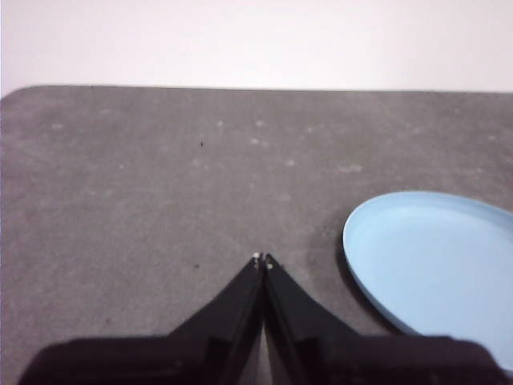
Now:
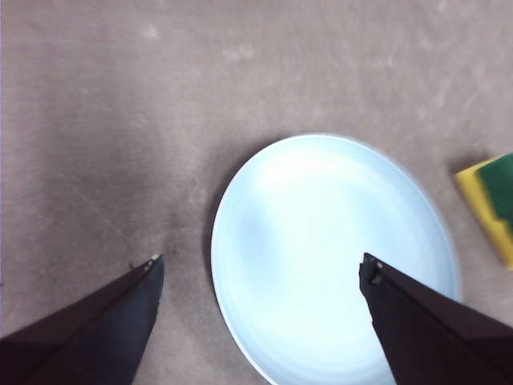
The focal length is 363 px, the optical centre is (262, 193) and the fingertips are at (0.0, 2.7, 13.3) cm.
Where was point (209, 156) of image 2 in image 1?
[335, 214]
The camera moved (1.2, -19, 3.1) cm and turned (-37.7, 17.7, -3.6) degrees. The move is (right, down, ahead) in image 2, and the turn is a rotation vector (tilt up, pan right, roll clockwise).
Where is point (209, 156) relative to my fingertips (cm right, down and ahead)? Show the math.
In image 1: (335, 214)
Lens distortion: small
Without the rotation = (335, 214) rotated by (37.7, -17.7, 3.6) degrees = (228, -54)
Disparity in y = -54 - 156 = -210 px
Pixels from centre = -54 - 193 = -247 px
Depth = (focal length * move down - pixels from centre * move ahead) / disparity = (363 * (-19) - (-247) * 3.1) / (-210) = (-6897 - (-765.7)) / (-210) = -6131.3 / (-210) = 29.2 cm
Right of the camera = (x - centre x) * depth / focal length = (209 - 262) * 29.2 / 363 = -4.3 cm
Down from the camera = (y - centre y) * depth / focal length = (156 - 193) * 29.2 / 363 = -3.0 cm
Offset = (right, down, depth) - fingertips = (-4.3, -3.0, 29.2) - (0.0, 2.7, 13.3) = (-4.3, -5.7, 15.9) cm
Between the fingers? no
